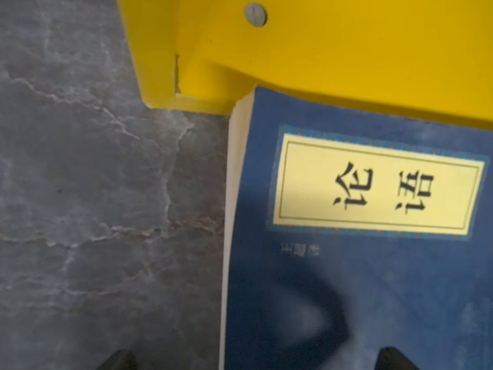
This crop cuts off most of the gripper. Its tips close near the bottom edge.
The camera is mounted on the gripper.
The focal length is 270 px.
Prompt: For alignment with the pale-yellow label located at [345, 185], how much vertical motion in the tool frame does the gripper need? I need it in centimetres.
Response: Up 5.2 centimeters.

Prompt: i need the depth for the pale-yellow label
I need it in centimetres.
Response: 9.9 centimeters.

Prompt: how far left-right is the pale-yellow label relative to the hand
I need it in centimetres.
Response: Right 3.5 centimeters.

